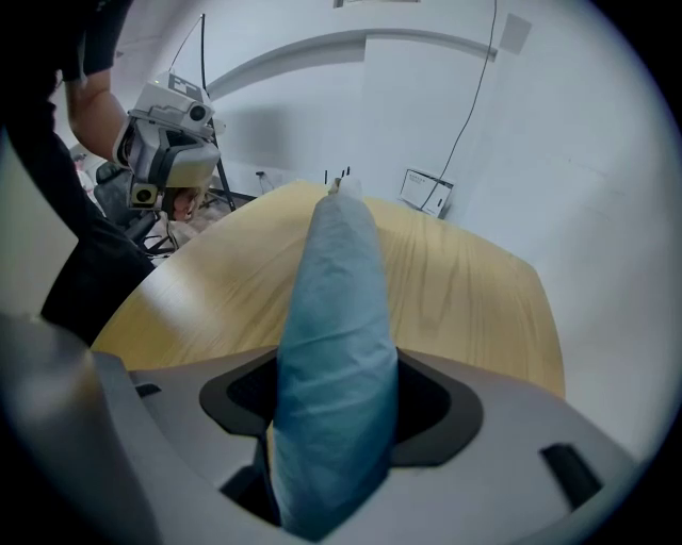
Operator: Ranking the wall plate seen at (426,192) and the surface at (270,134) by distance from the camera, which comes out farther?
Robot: Seen from the camera, of the wall plate seen at (426,192) and the surface at (270,134) the further one is the surface at (270,134).
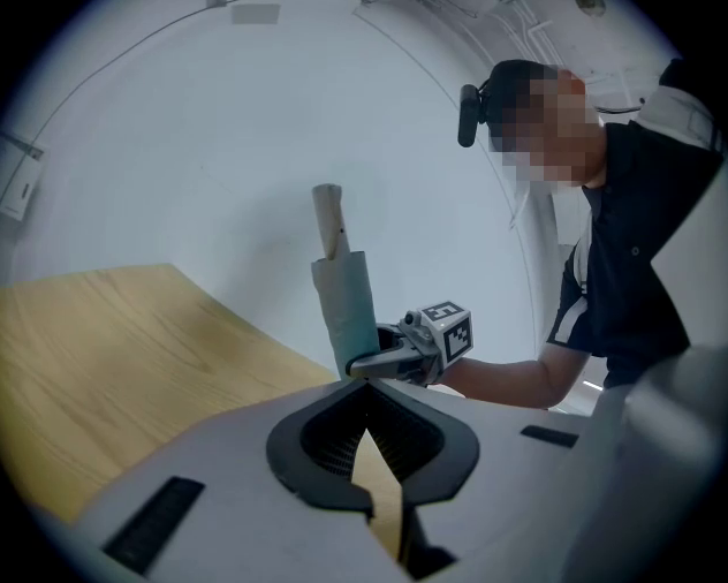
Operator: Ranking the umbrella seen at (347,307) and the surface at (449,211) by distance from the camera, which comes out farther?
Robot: Seen from the camera, of the umbrella seen at (347,307) and the surface at (449,211) the further one is the surface at (449,211).
